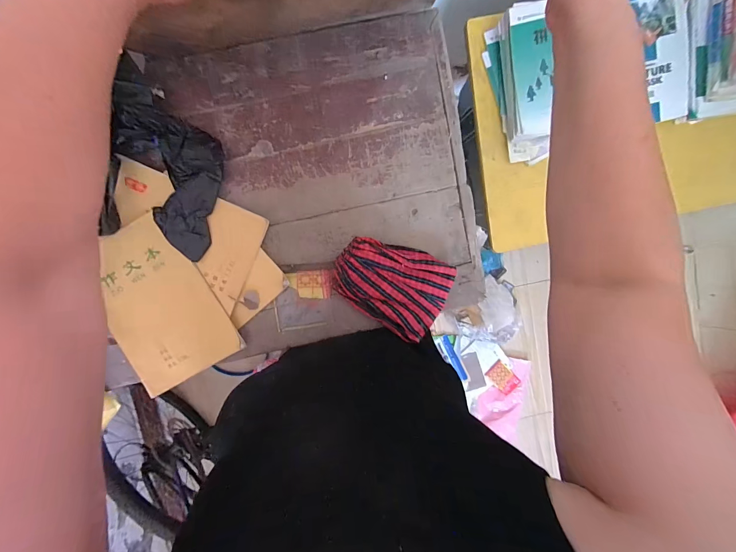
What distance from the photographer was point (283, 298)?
548 millimetres

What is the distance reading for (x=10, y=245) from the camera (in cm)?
15.9

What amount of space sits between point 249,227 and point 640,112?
0.48 meters

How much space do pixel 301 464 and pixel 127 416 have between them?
3.026ft

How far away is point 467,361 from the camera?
1.39 metres

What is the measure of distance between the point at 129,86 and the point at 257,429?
0.56 metres

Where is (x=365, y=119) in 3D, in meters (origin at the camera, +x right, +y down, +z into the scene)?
(-0.003, -0.259, 0.532)

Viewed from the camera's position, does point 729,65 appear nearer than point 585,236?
No

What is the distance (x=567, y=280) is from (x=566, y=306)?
2.2 cm

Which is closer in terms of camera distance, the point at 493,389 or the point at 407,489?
the point at 407,489

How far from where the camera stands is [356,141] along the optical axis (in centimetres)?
53.5

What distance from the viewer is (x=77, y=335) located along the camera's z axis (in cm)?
17.8

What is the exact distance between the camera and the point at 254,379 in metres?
0.56

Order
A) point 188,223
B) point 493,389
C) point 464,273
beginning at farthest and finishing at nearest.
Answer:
1. point 493,389
2. point 464,273
3. point 188,223

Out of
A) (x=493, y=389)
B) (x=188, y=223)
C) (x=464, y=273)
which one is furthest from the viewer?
(x=493, y=389)

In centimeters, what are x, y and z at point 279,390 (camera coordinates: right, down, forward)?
(-15.5, 20.2, 56.3)

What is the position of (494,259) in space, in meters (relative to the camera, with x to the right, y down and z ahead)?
(0.513, -0.069, 1.304)

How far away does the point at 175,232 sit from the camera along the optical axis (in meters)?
0.49

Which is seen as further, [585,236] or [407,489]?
[407,489]

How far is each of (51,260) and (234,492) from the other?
18.09 inches

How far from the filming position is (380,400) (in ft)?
1.86

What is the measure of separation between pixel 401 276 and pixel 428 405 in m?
0.22

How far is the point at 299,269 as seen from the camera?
0.54m
